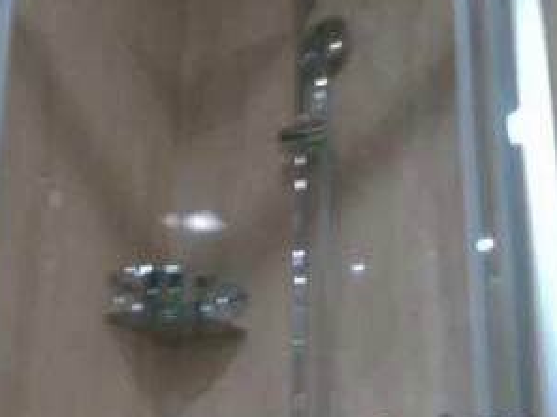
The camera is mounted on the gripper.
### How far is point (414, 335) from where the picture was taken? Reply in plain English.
95.0 centimetres or so.

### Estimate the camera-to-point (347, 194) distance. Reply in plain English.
Somewhere near 107.7 centimetres.

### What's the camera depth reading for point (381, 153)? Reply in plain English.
Roughly 105.2 centimetres.

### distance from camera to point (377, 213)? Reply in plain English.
104.0 centimetres or so.

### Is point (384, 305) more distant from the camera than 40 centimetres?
yes

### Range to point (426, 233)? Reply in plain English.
Looks like 98.5 centimetres.

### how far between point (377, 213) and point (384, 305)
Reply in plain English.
12.2 centimetres

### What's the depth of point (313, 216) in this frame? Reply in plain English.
The depth is 110.0 centimetres.

